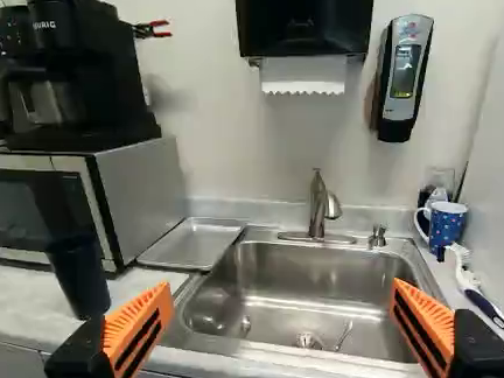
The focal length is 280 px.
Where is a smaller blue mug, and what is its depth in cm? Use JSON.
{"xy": [448, 215], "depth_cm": 75.1}
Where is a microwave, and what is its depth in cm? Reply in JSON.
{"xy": [15, 203], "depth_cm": 67.4}
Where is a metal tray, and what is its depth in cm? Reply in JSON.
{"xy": [196, 242], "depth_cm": 91.5}
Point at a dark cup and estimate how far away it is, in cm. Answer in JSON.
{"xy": [75, 258], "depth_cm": 53.2}
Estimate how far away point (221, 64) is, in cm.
86.5
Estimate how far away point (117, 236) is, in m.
0.695
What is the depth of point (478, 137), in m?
0.742
